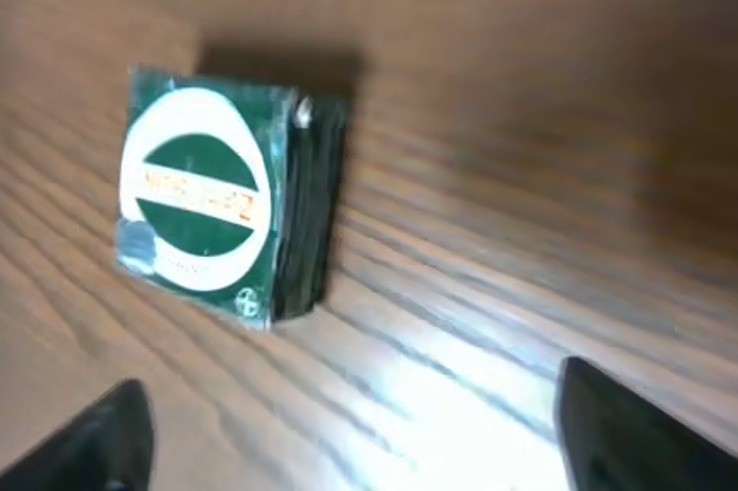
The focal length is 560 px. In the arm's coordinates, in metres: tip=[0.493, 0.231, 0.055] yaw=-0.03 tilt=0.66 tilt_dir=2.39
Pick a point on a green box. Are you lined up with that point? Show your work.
Green box: at (233, 141)
Where the gripper would land if lowered vertically: (454, 345)
Gap right in the picture ≈ -0.049 m
Gap up in the picture ≈ 0.054 m
Picture right, in the arm's axes = (cos(yaw), sin(yaw)) = (cos(-0.03), sin(-0.03)) = (1.000, -0.030)
Picture up, in the arm's axes = (-sin(yaw), cos(yaw)) = (0.030, 1.000)
Move = gap right × picture right + gap up × picture up = -0.049 × (1.000, -0.030) + 0.054 × (0.030, 1.000) = (-0.047, 0.055) m
Target = tip + move = (0.493, 0.231) + (-0.047, 0.055) = (0.446, 0.286) m
Length of the move = √((-0.047)² + 0.055²) = 0.072 m
Lined up (within 0.02 m)? 0.072 ≥ 0.02, so no
